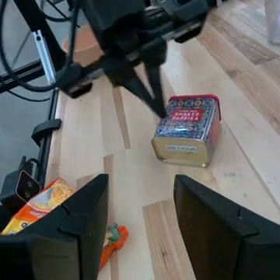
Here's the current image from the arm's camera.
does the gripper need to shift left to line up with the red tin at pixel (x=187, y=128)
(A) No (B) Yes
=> (A) No
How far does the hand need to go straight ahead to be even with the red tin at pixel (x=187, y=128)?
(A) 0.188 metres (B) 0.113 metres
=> (A) 0.188 metres
